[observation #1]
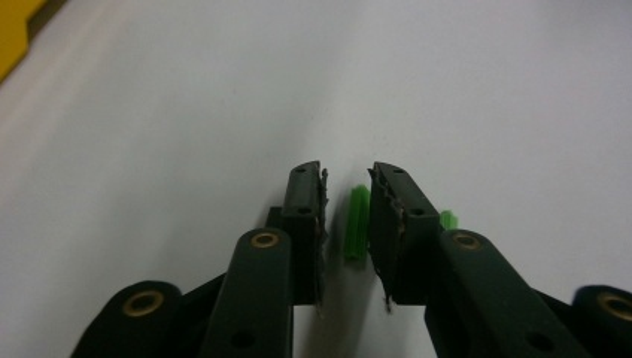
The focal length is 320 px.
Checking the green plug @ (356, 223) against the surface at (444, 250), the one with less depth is the surface at (444, 250).
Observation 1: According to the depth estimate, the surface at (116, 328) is 0.05 m from the camera.
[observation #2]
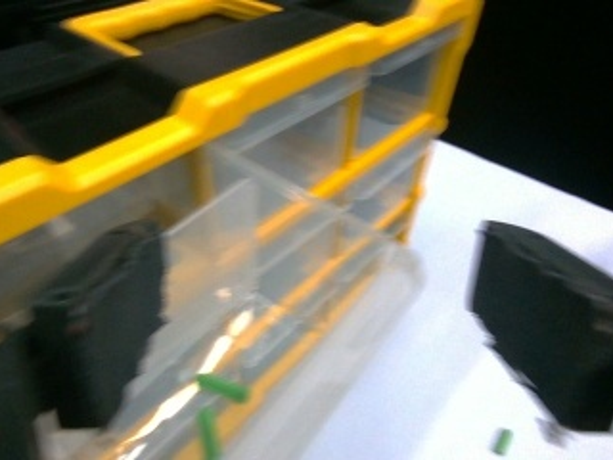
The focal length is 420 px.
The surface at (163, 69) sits 0.19 m from the camera.
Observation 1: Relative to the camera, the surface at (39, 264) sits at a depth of 0.10 m.
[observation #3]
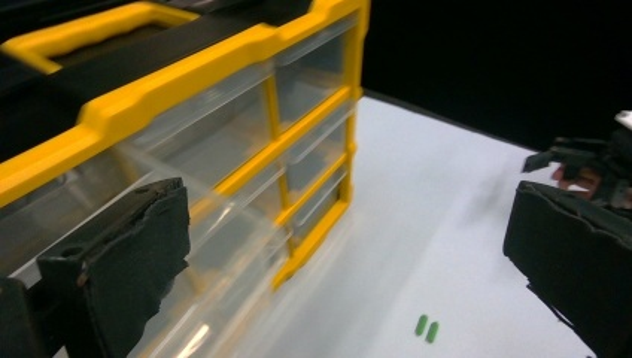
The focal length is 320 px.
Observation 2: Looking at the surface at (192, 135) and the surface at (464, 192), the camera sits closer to the surface at (192, 135).
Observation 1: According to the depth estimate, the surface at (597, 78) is 0.15 m from the camera.
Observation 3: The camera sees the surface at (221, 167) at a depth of 0.25 m.
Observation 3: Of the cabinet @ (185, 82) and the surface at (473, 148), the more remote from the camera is the surface at (473, 148).
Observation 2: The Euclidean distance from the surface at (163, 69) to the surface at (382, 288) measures 0.14 m.
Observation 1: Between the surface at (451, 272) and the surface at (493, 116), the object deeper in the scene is the surface at (493, 116).
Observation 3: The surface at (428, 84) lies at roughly 1.31 m from the camera.
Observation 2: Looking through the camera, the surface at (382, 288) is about 0.13 m away.
